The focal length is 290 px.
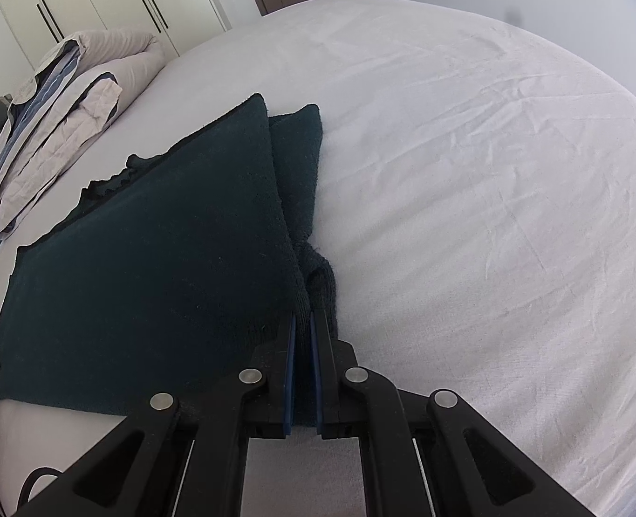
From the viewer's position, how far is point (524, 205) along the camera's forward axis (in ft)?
0.424

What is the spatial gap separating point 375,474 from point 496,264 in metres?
0.112

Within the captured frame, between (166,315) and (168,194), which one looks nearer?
(166,315)

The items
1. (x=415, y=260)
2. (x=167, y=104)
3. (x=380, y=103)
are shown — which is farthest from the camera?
(x=167, y=104)

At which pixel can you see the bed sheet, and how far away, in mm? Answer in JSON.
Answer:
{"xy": [497, 179], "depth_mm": 143}

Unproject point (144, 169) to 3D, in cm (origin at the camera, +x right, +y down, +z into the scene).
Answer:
(-18.7, -9.4, 26.1)

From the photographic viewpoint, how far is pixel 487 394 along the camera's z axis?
0.093 meters

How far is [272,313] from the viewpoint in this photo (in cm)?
12.8

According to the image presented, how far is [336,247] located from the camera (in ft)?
0.517

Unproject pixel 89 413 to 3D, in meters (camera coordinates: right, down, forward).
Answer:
(-0.158, 0.113, 0.134)

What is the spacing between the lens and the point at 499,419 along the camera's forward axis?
8.5cm

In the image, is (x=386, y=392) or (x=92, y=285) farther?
(x=92, y=285)

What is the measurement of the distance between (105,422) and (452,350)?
20.6 centimetres

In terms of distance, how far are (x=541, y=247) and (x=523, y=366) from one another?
61 millimetres

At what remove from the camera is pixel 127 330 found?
144mm

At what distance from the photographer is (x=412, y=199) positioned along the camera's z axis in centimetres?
15.8

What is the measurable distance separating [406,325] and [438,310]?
0.016 metres

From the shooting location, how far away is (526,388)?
8.7 cm
